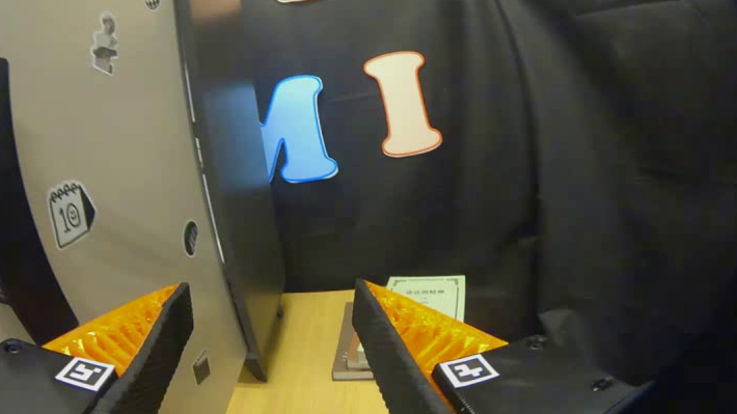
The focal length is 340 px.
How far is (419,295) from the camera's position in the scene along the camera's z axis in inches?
24.11

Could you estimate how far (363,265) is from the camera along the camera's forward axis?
0.854 m

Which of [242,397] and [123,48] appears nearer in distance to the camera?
[123,48]

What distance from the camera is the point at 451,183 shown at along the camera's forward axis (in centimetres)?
81.9

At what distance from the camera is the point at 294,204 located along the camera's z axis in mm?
802

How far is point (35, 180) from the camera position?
0.108 meters

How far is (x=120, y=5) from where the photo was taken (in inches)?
6.62

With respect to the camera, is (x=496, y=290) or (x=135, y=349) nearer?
(x=135, y=349)

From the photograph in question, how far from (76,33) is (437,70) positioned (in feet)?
2.547

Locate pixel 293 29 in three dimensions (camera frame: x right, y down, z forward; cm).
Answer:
(-16.8, -50.7, 70.9)

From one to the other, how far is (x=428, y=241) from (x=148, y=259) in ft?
2.321

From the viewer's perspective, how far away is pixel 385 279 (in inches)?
34.17

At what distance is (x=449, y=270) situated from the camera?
2.857 feet

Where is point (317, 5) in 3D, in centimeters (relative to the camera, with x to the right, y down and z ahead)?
(-10.1, -58.4, 70.1)

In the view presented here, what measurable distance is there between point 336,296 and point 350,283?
7.1cm

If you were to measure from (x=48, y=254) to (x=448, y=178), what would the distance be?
801mm

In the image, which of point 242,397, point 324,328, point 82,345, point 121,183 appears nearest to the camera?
point 82,345
